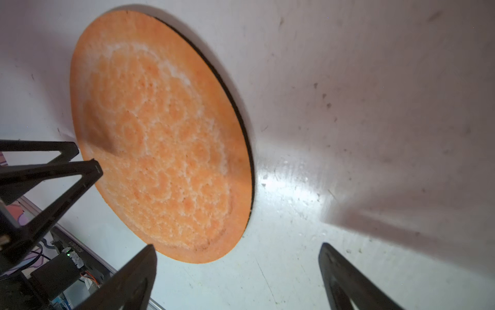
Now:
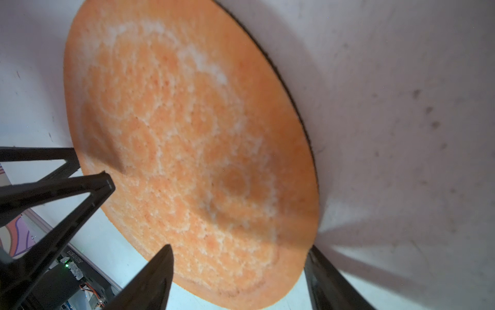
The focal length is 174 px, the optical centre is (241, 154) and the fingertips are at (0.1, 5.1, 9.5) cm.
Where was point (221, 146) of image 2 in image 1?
[190, 126]
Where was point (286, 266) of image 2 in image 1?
[237, 215]
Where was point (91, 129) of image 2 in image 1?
[91, 122]
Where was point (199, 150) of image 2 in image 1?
[176, 132]
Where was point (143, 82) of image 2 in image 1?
[133, 84]
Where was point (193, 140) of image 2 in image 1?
[171, 124]
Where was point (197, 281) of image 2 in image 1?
[178, 244]
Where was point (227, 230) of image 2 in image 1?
[199, 189]
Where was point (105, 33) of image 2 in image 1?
[104, 48]
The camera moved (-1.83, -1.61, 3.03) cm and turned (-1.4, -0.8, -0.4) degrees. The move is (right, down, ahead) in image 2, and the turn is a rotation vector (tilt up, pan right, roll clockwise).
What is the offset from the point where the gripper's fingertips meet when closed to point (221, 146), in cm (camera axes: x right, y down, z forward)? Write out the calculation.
In image 1: (190, 126)
Lens distortion: small, but non-square pixels can throw off triangulation
Estimated depth ~ 8.5 cm
Right of the camera = (x - centre x) * depth / focal length = (221 - 241) * 8.5 / 174 = -1.0 cm
Down from the camera = (y - centre y) * depth / focal length = (146 - 154) * 8.5 / 174 = -0.4 cm
From the fingertips = (right, down, depth) - fingertips = (-1.0, -0.4, 8.5) - (0.1, 5.1, 9.5) = (-1.1, -5.5, -1.0) cm
Between the fingers? no
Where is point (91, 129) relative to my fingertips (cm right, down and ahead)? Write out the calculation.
In image 1: (91, 122)
Lens distortion: small
With the camera's turn undone = (91, 122) rotated by (1.4, 0.8, 0.4) degrees = (95, 117)
Parallax in y = 117 - 129 = -12 px
Pixels from centre = 117 - 154 = -37 px
Depth = (focal length * move down - pixels from centre * move ahead) / parallax = (174 * (-1.61) - (-37) * 3.03) / (-12) = (-280.14 - (-112.11)) / (-12) = -168.03 / (-12) = 14.0 cm
Right of the camera = (x - centre x) * depth / focal length = (91 - 241) * 14.0 / 174 = -12.1 cm
Down from the camera = (y - centre y) * depth / focal length = (129 - 154) * 14.0 / 174 = -2.0 cm
From the fingertips = (right, down, depth) - fingertips = (-12.1, -2.0, 14.0) - (0.1, 5.1, 9.5) = (-12.2, -7.1, 4.5) cm
Between the fingers? no
